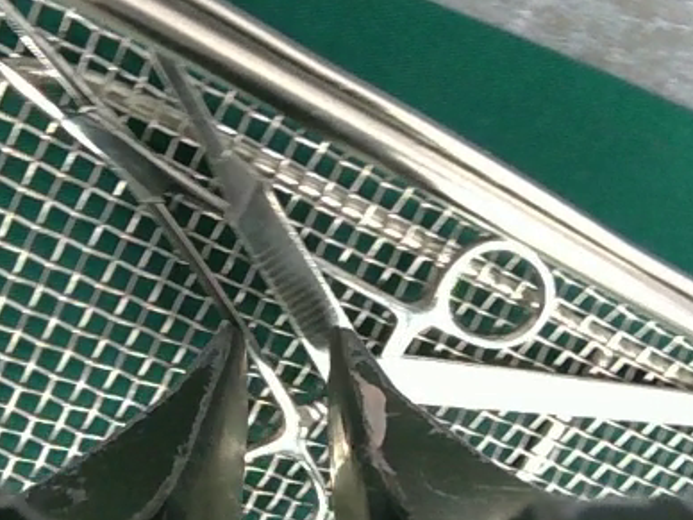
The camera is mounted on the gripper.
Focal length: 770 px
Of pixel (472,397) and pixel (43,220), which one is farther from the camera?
Pixel (472,397)
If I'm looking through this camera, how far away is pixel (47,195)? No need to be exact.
14 cm
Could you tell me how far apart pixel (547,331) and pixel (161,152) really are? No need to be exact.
10 cm
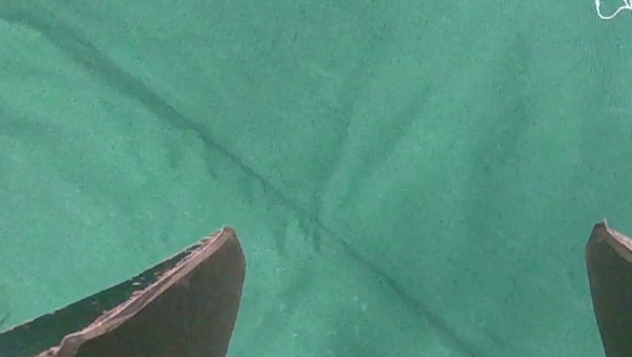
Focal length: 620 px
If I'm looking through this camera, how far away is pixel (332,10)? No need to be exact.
25 cm
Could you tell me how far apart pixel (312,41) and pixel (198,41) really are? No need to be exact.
4 cm
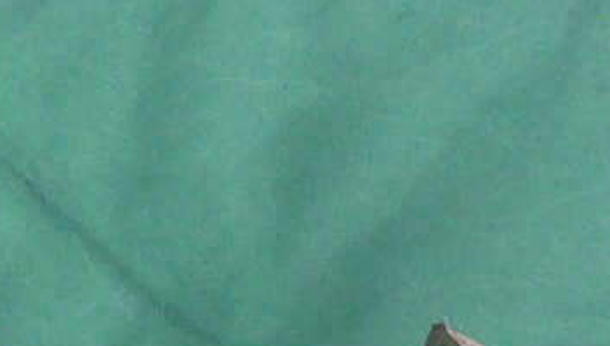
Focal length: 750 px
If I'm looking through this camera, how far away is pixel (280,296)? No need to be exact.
25 cm
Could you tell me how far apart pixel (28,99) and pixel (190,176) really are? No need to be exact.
5 cm
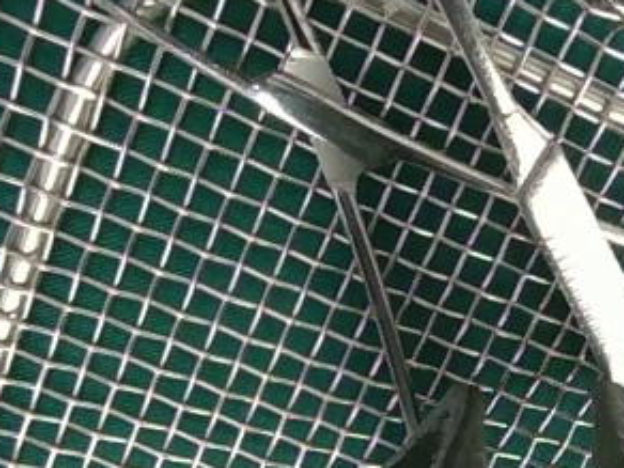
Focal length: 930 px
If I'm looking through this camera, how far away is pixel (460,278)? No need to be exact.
14 cm
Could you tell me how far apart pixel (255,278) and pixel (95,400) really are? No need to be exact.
3 cm
